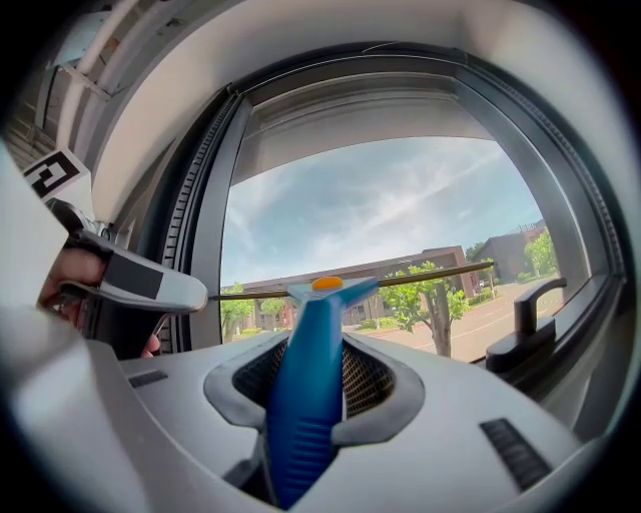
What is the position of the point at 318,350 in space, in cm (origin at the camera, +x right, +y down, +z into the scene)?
(0.2, 4.9, 7.3)

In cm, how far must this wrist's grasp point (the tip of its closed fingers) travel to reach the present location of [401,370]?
7.1

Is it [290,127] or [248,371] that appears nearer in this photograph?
[248,371]

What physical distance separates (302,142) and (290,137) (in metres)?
0.057

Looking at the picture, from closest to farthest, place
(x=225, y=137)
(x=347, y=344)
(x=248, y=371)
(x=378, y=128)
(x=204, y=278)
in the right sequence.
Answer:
(x=248, y=371) < (x=347, y=344) < (x=204, y=278) < (x=225, y=137) < (x=378, y=128)

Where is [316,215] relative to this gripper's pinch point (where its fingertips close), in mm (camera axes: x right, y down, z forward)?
(10, -156, 246)

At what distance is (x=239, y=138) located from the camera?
0.303 m

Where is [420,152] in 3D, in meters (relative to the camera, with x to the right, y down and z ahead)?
(0.279, -0.284, 0.306)

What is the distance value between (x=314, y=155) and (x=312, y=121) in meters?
0.165

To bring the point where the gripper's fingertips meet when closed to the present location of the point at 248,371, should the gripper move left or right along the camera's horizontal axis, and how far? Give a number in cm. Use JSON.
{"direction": "left", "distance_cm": 2.4}

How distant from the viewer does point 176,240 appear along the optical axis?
0.543ft

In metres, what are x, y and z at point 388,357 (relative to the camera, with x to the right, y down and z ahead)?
(0.035, 0.047, 0.060)

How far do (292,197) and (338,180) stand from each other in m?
0.125

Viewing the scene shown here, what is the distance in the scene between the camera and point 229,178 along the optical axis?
26.6 centimetres

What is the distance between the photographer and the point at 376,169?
0.333m

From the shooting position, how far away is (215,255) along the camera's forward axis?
0.218m

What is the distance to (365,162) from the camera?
34.4 cm

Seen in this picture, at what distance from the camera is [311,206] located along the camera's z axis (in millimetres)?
361

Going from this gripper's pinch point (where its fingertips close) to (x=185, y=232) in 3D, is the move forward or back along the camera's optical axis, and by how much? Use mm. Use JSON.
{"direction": "forward", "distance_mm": 71}

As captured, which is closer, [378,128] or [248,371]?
[248,371]

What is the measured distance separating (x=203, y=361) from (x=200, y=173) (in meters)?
0.289

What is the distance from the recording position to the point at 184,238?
175 mm

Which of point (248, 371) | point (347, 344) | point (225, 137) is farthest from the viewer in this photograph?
point (225, 137)

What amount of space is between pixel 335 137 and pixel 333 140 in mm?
14

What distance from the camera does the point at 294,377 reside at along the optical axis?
65 mm

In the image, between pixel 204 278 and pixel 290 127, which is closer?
pixel 204 278

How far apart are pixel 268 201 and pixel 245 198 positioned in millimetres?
83
